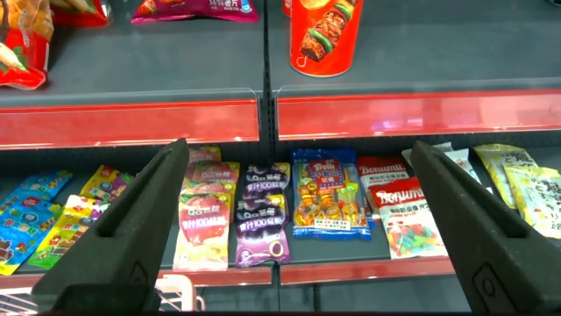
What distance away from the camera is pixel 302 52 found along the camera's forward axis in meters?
0.27

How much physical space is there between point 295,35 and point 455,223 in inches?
8.92

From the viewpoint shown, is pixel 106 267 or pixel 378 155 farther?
pixel 378 155

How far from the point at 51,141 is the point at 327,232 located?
0.47 metres

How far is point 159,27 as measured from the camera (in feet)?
1.20

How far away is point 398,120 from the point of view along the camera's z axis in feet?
0.86

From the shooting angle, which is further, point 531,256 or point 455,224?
point 455,224

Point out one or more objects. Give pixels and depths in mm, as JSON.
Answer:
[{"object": "sweet packets", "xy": [262, 219], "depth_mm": 614}]

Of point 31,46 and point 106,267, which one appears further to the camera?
point 31,46

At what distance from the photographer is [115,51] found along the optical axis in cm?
32.1

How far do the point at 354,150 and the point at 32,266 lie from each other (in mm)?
780

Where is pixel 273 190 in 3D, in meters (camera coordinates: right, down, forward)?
(-0.021, 0.060, 0.658)

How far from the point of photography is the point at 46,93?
0.27 meters

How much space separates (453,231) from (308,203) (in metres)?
0.53

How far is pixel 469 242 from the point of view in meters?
0.09

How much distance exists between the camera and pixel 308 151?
2.253 feet

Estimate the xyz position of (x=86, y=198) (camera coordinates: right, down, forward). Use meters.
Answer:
(-0.449, 0.074, 0.644)

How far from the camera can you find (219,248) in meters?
0.58
